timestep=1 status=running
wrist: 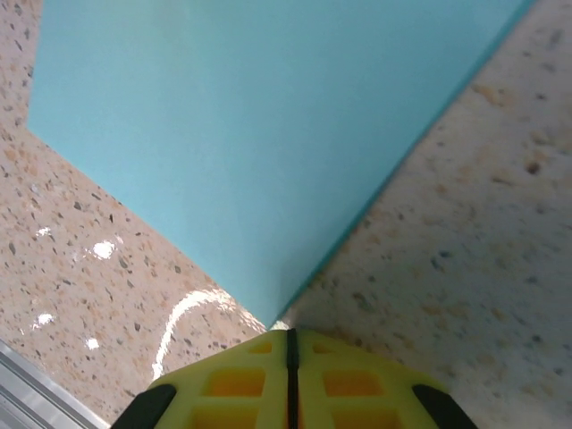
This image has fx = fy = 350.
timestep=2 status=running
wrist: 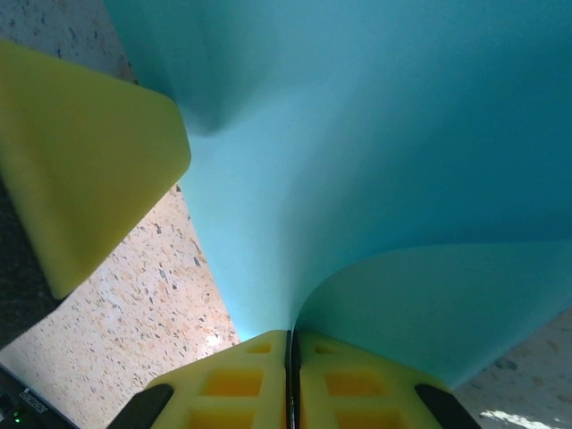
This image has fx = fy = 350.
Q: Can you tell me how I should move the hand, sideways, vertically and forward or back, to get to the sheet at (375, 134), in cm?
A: Right: 1.5 cm / up: 5.8 cm / back: 0.5 cm.
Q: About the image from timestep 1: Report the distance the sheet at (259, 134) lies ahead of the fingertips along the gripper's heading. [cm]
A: 1.0 cm.
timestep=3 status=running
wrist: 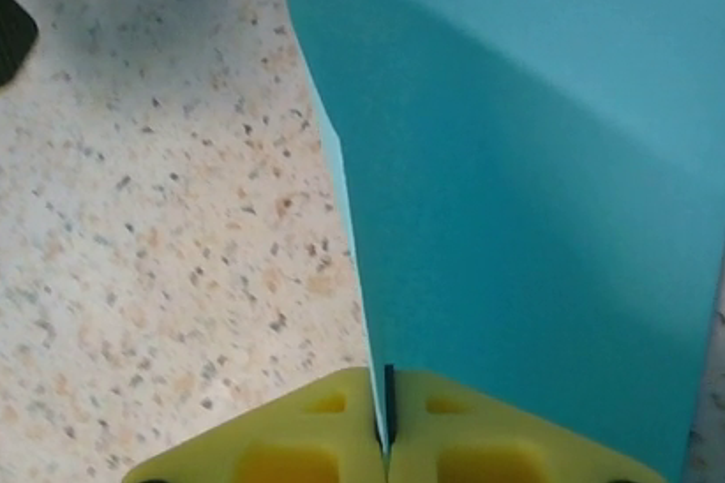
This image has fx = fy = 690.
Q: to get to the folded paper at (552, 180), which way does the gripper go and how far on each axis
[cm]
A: Right: 3.1 cm / up: 1.1 cm / forward: 4.5 cm.
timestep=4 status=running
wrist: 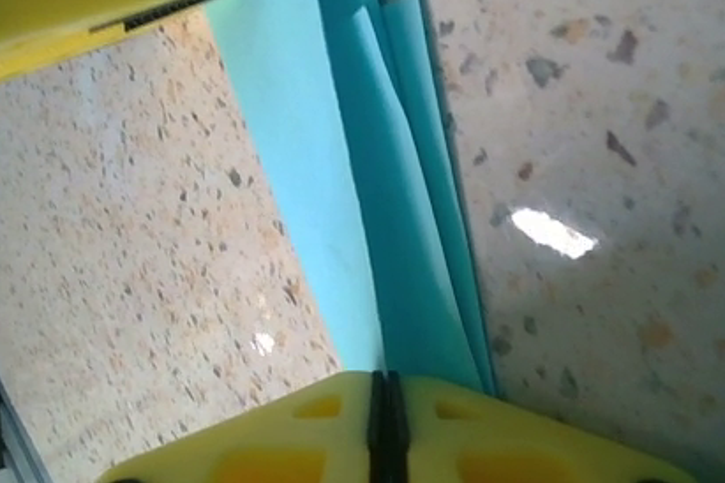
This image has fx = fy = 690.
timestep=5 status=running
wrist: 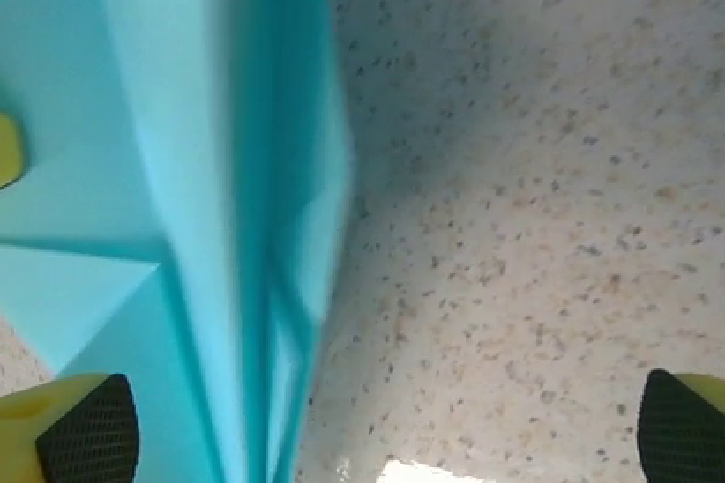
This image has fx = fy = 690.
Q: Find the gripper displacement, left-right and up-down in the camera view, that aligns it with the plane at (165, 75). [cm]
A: Left: 5.2 cm / up: 1.6 cm.
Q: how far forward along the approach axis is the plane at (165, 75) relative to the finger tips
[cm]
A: 8.6 cm.
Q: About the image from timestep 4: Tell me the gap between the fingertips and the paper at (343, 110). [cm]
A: 4.1 cm.
